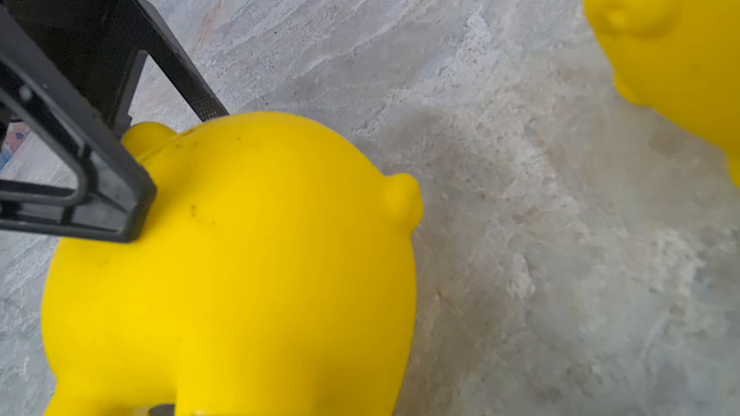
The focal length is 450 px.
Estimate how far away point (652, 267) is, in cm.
13.4
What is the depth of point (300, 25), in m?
0.29
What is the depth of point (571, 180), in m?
0.16
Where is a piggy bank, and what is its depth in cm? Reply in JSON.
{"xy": [228, 335], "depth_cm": 9.2}
